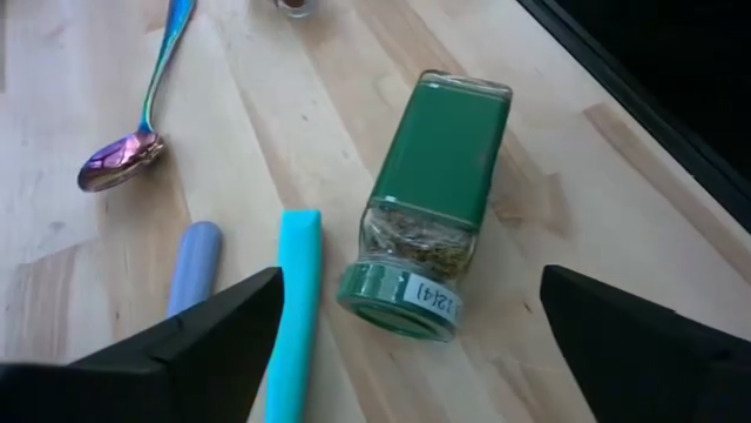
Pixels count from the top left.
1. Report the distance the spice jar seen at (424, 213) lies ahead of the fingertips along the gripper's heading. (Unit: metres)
Roughly 0.032 m ahead of the tips.
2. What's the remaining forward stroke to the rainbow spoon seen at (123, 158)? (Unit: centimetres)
Roughly 9.2 cm.
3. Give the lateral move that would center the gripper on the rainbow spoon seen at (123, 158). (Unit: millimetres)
Something like 140 mm left.
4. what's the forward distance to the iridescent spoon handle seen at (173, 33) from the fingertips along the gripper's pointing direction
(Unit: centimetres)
Roughly 17.9 cm ahead of the tips.
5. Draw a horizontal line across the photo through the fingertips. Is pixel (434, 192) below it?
No.
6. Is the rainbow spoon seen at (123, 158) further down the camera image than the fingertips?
No.
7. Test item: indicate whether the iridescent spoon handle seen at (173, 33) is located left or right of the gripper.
Left!
